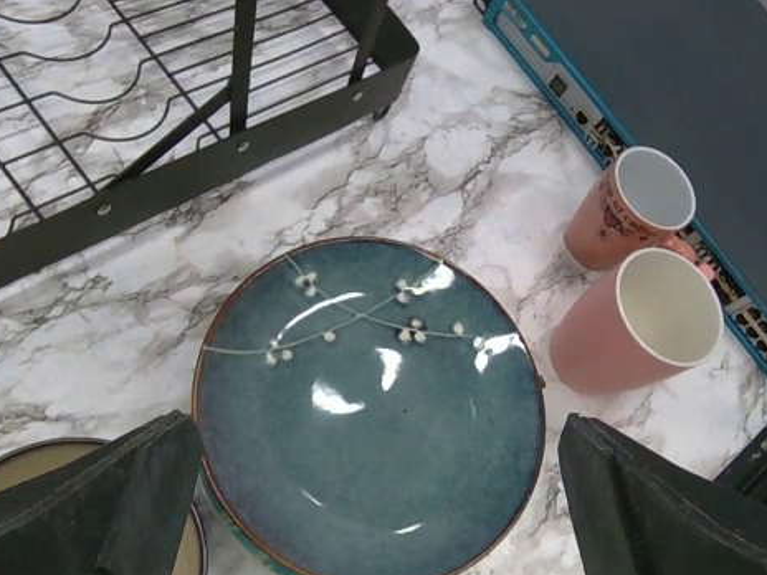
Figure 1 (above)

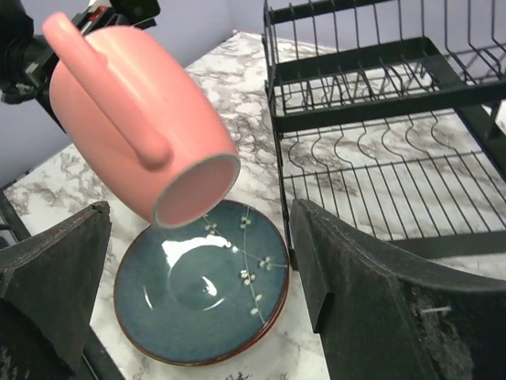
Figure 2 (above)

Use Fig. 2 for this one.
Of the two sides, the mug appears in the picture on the left.
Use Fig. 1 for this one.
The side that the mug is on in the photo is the right.
